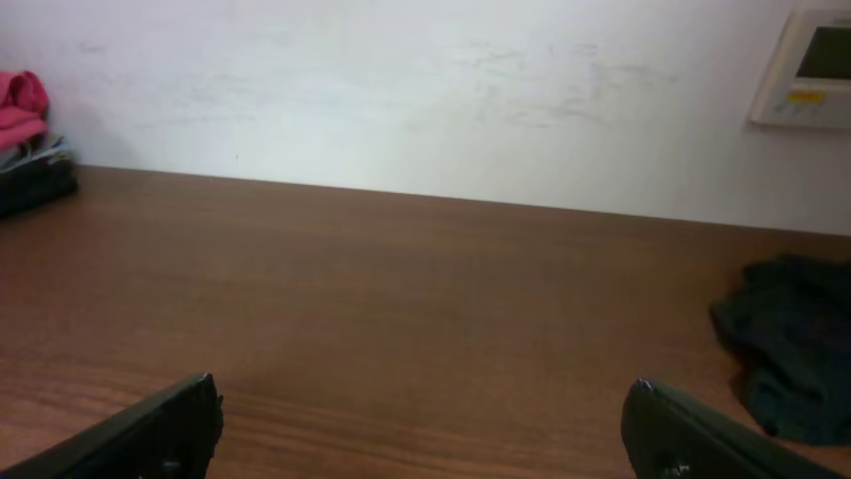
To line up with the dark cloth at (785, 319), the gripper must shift right.
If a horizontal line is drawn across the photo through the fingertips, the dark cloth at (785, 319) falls above it.
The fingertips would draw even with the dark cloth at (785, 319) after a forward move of 22.8 centimeters.
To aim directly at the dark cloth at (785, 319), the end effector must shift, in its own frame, down.
